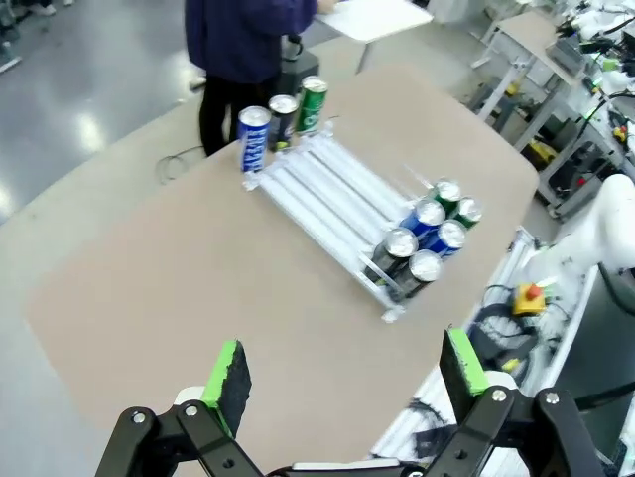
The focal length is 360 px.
Distance (the green can at pixel column 446, row 193, the blue can at pixel column 427, row 216) ... 2.8 in
the green can at pixel column 446, row 193 width ... 2.1 in
measured depth of the green can at pixel column 446, row 193 ... 23.3 in
measured depth of the blue can at pixel column 427, row 216 ... 22.0 in
